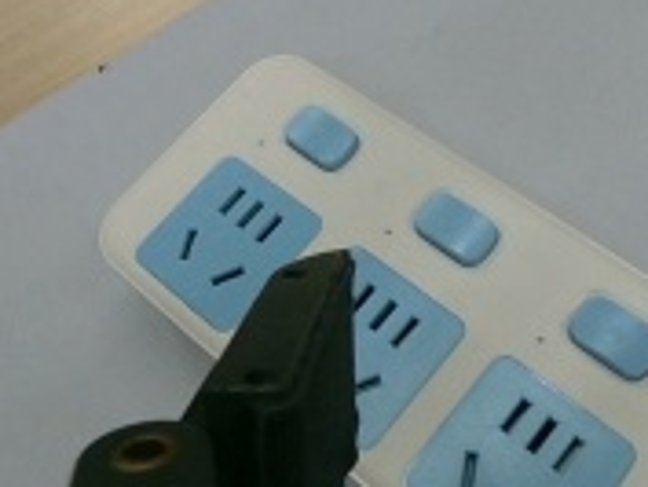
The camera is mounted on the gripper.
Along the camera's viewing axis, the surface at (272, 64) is 209 millimetres out.
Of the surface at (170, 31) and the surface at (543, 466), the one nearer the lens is the surface at (543, 466).
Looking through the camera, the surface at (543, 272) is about 163 millimetres away.
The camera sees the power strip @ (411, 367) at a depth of 163 millimetres.
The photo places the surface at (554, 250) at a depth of 165 millimetres.
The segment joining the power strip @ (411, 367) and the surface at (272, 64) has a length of 91 millimetres.
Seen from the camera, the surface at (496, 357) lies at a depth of 159 millimetres.
